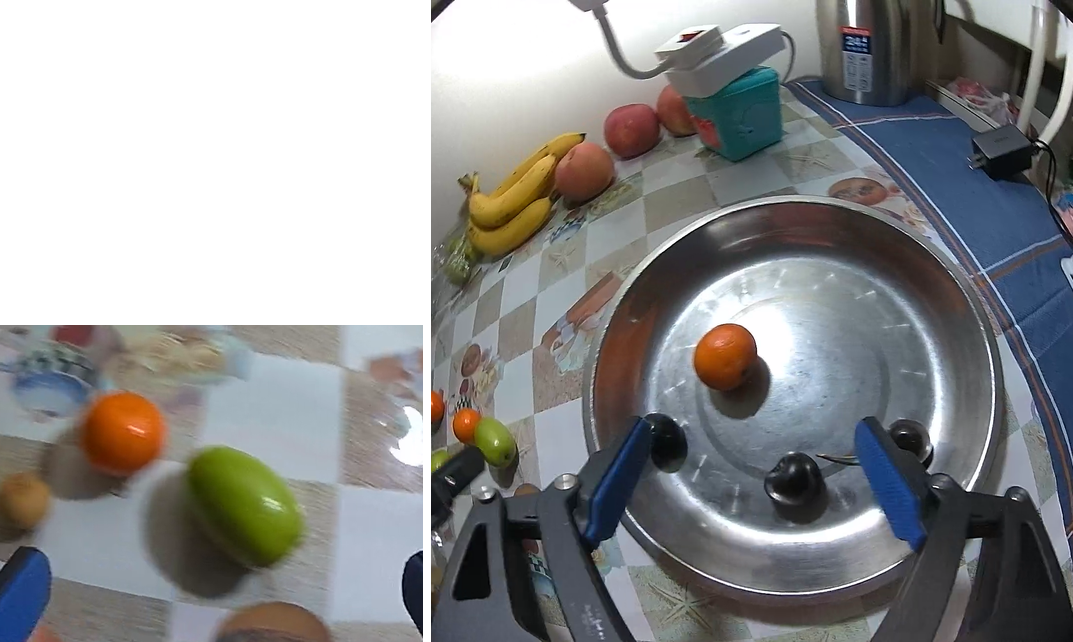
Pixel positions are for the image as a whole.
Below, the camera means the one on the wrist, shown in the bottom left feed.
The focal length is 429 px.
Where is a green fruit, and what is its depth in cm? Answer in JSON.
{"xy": [243, 505], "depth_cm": 15.3}
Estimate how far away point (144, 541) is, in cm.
17.8
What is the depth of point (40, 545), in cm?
17.5
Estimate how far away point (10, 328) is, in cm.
21.8
